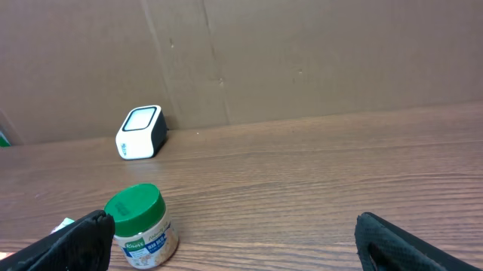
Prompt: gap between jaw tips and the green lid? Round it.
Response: 0.22 meters

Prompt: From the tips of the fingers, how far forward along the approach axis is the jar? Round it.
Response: 0.13 meters

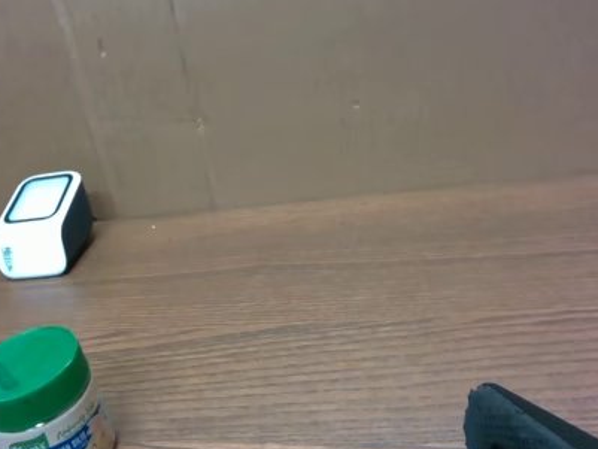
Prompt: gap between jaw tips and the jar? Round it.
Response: 0.22 meters

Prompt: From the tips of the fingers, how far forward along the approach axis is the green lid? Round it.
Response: 0.15 meters

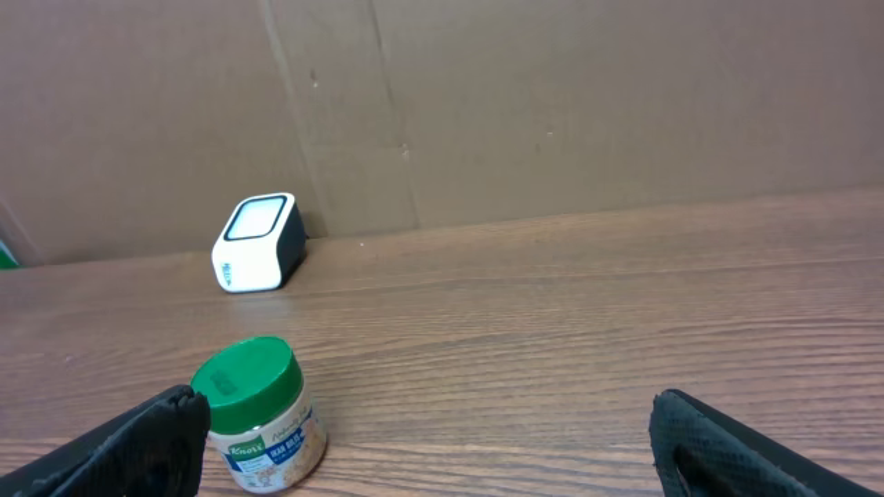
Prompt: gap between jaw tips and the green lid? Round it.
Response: 0.22 meters

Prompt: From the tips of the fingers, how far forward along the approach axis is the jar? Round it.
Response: 0.13 meters

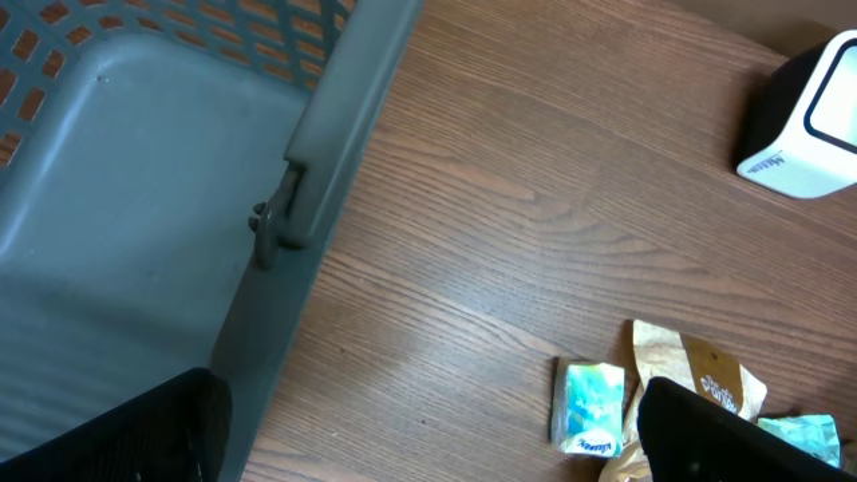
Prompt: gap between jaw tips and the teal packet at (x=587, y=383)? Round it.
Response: 0.30 meters

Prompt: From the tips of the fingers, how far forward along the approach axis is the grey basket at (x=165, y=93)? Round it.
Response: 0.29 meters

